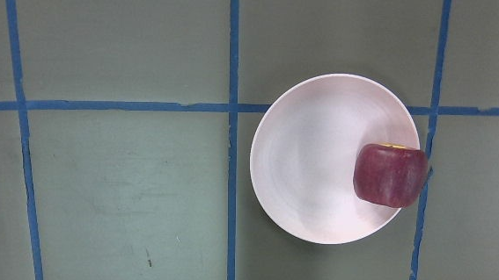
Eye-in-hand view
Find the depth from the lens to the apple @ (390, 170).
approximately 16.9 inches
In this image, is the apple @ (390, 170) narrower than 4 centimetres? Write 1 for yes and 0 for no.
0
